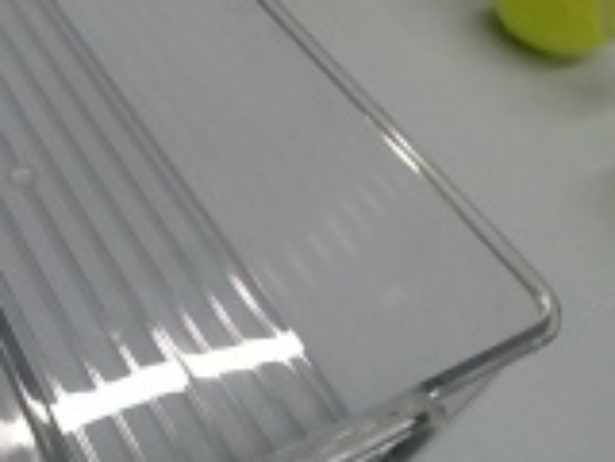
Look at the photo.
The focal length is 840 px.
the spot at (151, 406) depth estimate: 20.4 cm
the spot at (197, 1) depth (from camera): 22.9 cm
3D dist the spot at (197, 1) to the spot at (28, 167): 7.0 cm
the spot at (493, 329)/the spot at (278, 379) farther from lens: the spot at (278, 379)
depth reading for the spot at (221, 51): 22.9 cm
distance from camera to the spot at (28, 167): 24.0 cm
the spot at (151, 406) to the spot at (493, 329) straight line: 8.3 cm
